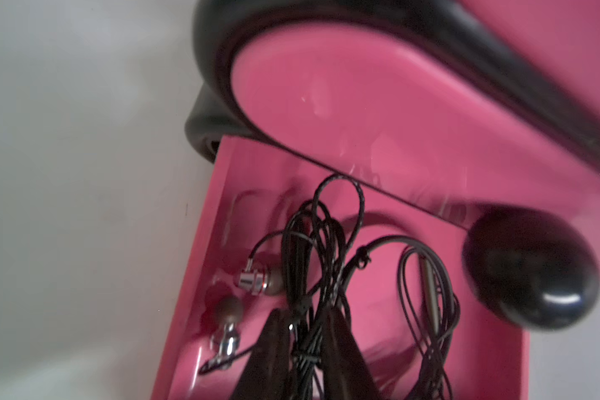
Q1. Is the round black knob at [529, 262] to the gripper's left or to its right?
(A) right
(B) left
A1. A

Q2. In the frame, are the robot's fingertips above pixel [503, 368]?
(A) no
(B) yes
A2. B

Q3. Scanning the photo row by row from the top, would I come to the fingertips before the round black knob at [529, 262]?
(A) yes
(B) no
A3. B

